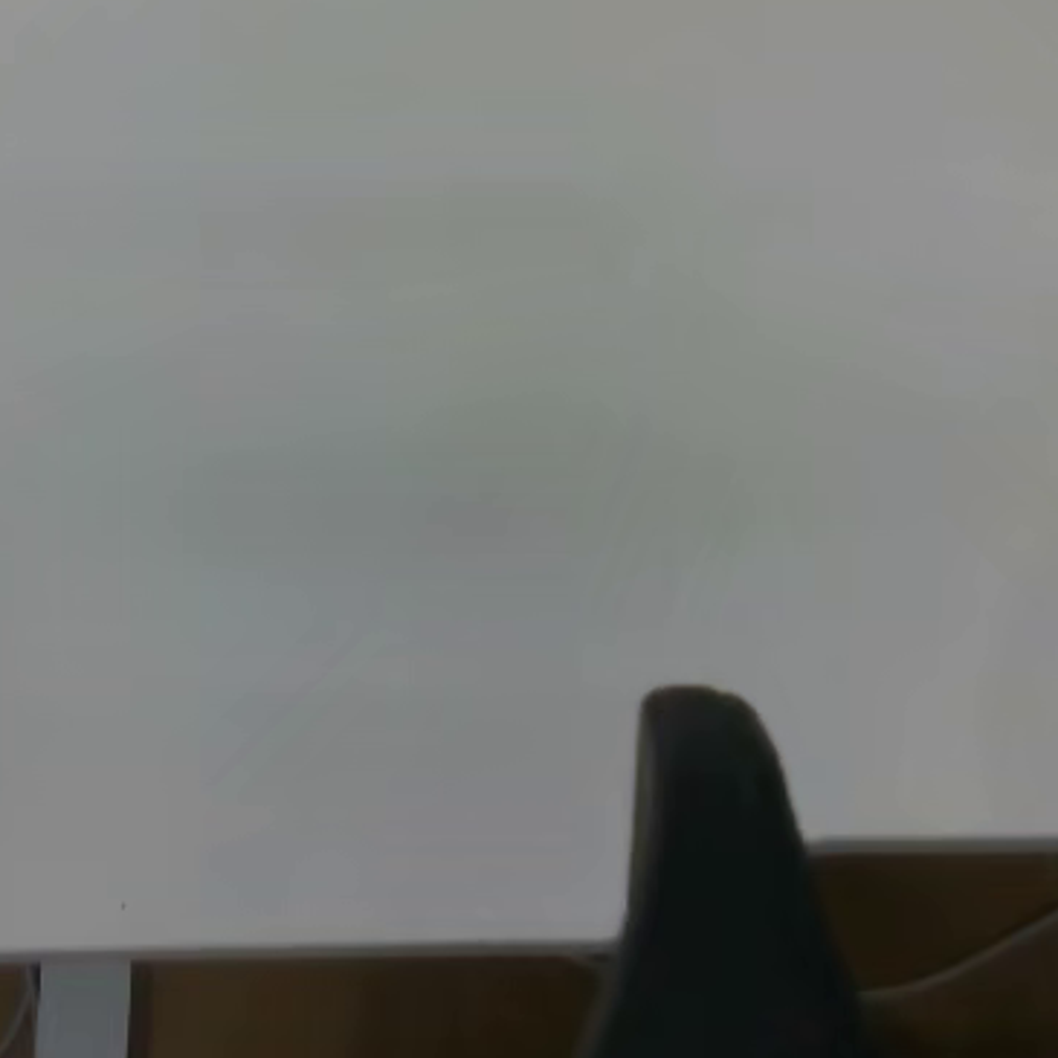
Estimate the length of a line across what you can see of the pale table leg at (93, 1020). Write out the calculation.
Actual size ≈ 6.4 cm
Edge pixels: (36, 1020), (128, 1020)
Size in pixels = 128 - 36 = 92 px
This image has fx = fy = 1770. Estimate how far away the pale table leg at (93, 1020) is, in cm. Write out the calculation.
Distance = focal length × actual size / size in pixels = 1770 × 6.4 / 92 = 123.1 cm
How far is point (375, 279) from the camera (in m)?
0.524
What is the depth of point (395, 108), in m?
0.549
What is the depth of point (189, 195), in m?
0.537
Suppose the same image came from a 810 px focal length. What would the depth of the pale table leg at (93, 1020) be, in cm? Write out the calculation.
Distance = focal length × actual size / size in pixels = 810 × 6.4 / 92 = 56.3 cm
